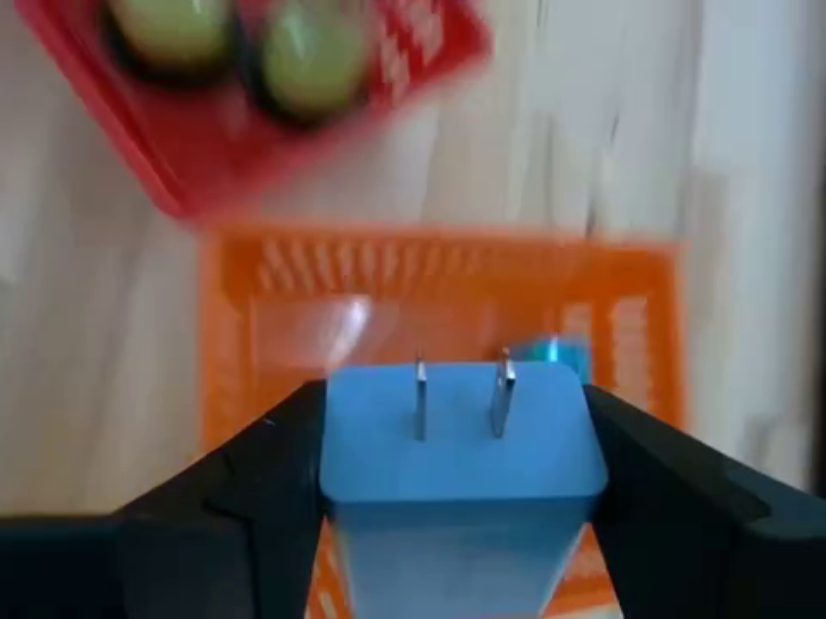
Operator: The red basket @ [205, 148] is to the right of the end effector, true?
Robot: no
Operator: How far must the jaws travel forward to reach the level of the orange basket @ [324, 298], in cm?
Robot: 9.6 centimetres
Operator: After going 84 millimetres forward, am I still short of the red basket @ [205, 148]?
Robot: yes
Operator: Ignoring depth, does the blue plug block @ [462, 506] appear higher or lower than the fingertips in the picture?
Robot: lower
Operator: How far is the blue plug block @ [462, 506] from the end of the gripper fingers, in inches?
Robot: 1.2 inches
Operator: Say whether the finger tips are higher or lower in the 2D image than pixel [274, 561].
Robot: higher
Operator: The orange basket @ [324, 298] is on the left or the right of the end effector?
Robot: left
